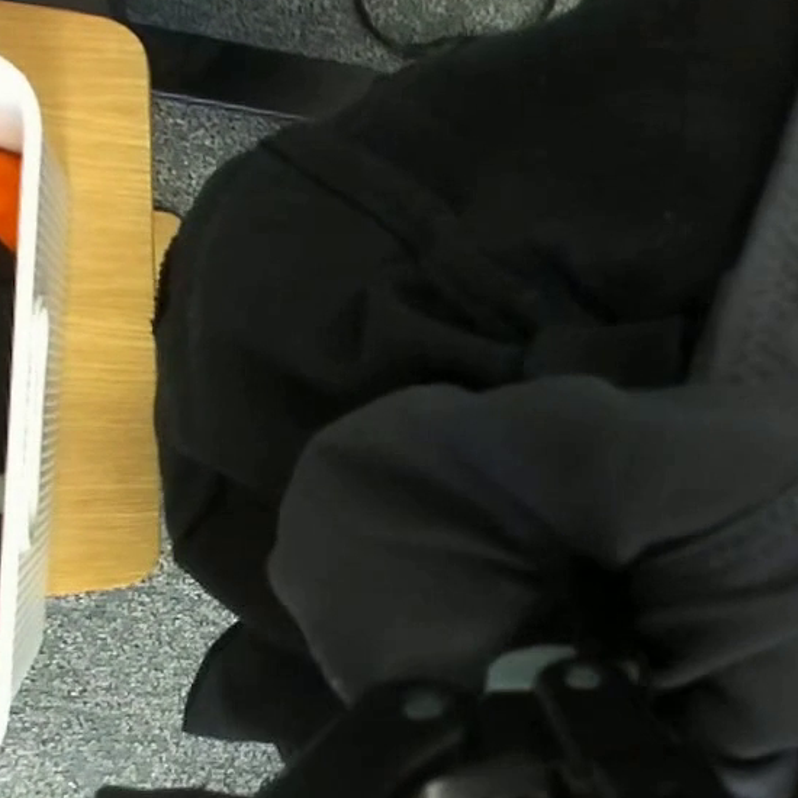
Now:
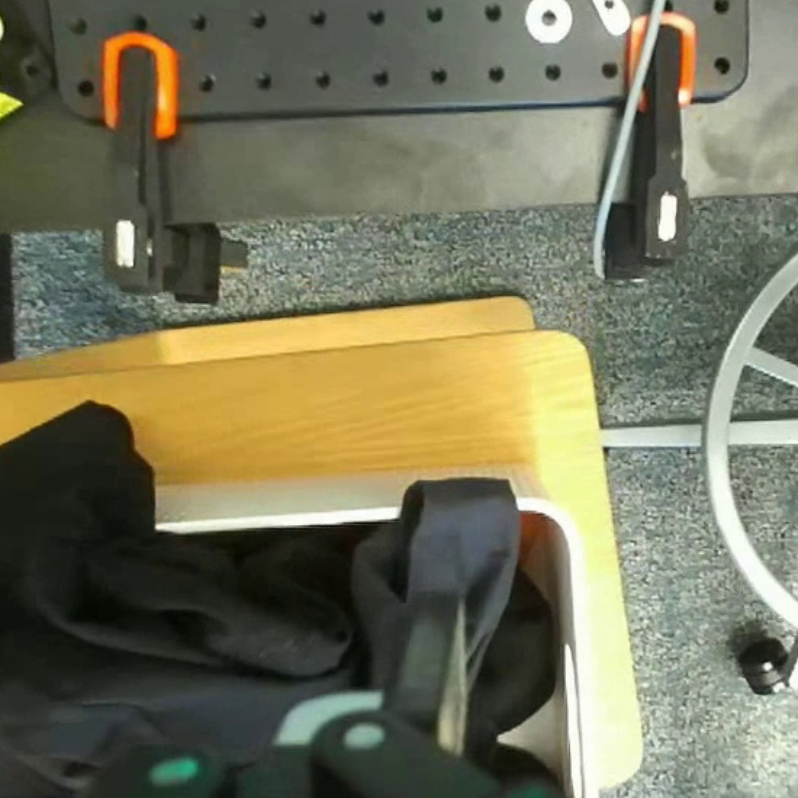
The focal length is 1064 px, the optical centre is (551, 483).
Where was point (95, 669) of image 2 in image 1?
out of view
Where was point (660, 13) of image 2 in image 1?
out of view
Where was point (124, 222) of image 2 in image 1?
out of view
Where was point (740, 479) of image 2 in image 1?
hidden
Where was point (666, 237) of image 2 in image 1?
out of view
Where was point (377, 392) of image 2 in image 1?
out of view
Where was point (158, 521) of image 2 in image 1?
out of view
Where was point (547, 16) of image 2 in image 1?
out of view
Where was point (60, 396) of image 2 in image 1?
out of view
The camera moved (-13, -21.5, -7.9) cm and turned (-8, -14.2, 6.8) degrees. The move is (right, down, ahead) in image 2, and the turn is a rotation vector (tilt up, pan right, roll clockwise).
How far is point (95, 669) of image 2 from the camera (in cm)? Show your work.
Same point in image 1: out of view, so can't triangulate
Estimated depth ~ 45.3 cm
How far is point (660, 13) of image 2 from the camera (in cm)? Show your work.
Same point in image 1: out of view, so can't triangulate
Estimated depth ~ 46.1 cm
